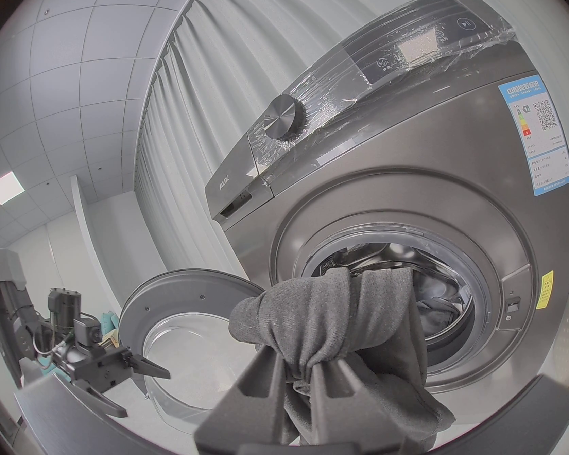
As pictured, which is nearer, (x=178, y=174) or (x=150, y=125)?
(x=178, y=174)

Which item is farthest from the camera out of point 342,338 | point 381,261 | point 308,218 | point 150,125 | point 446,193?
point 150,125

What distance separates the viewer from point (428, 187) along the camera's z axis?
154mm

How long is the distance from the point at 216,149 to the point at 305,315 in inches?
50.14

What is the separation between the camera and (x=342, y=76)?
162 mm

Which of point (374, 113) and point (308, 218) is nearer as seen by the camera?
point (374, 113)

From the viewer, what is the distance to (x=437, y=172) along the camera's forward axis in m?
0.141

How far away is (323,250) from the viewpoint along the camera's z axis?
267 millimetres

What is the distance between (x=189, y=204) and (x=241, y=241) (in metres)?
1.455

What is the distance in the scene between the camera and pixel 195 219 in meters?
1.592

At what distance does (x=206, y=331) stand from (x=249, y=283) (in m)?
0.142

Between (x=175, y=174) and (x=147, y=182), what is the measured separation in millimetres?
1399

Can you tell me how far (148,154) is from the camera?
2.110 m

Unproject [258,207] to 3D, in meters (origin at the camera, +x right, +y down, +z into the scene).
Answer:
(-0.048, -0.036, 0.322)

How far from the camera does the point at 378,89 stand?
14.0cm

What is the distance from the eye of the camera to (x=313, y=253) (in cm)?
28.3

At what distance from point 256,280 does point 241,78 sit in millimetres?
1103

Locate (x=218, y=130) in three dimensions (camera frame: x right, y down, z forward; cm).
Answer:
(-44.0, -63.8, 105.7)

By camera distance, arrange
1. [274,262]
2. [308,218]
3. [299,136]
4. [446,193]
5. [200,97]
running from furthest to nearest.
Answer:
[200,97] → [274,262] → [308,218] → [299,136] → [446,193]

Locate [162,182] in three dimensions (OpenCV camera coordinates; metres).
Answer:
(-1.514, -0.567, 1.932)

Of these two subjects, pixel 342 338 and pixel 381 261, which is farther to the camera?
pixel 381 261

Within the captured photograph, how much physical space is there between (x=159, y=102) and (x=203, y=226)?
1554mm

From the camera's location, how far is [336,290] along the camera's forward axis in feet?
0.243
